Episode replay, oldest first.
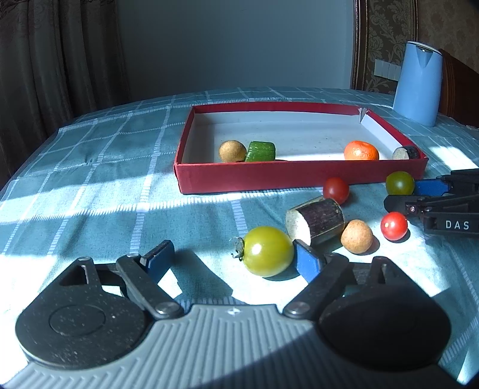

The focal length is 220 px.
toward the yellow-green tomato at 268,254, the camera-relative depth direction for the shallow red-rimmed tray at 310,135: closer
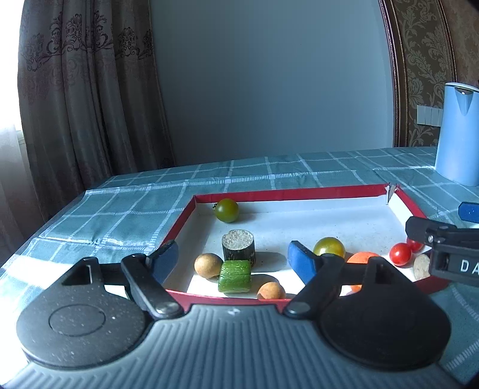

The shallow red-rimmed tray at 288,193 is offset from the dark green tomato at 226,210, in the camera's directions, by 8.9 cm to the right, 2.3 cm up and 1.4 cm forward.
